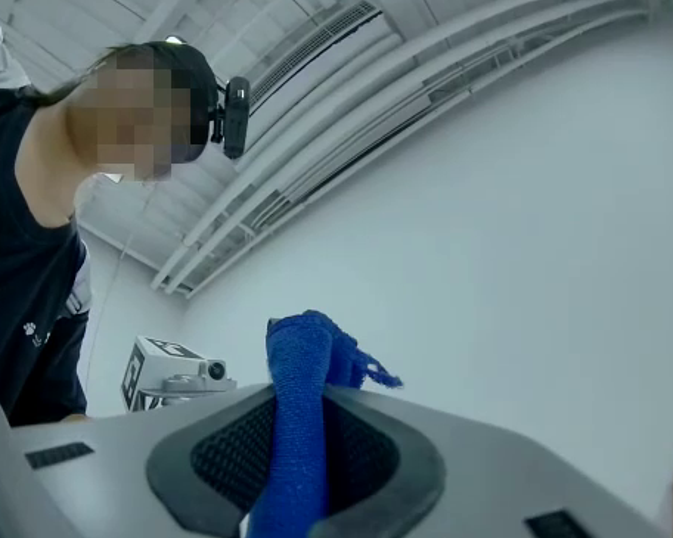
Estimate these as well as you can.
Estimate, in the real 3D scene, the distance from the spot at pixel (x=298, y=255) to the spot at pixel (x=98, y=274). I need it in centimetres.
approx 225.2 cm
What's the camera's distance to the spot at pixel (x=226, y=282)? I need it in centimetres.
The depth is 194.1 cm.
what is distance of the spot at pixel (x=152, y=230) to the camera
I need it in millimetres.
1919 mm from the camera.
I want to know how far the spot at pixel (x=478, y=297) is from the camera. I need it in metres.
Close to 0.711 m.
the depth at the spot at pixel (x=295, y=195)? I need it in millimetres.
Depth: 1680 mm.
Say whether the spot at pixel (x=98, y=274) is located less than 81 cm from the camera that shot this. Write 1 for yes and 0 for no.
0
